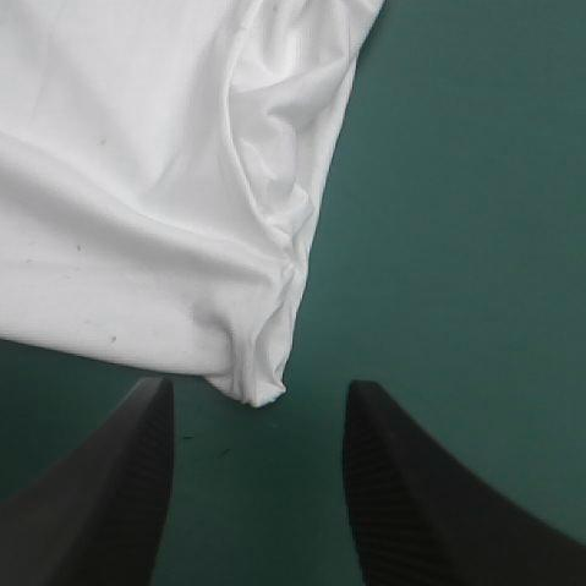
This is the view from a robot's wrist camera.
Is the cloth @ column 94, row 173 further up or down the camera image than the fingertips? Up
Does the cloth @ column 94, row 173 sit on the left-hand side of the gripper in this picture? Yes
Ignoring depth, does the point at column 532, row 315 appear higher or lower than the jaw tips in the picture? Higher
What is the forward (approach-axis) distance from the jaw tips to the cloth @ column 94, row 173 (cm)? 21.2 cm
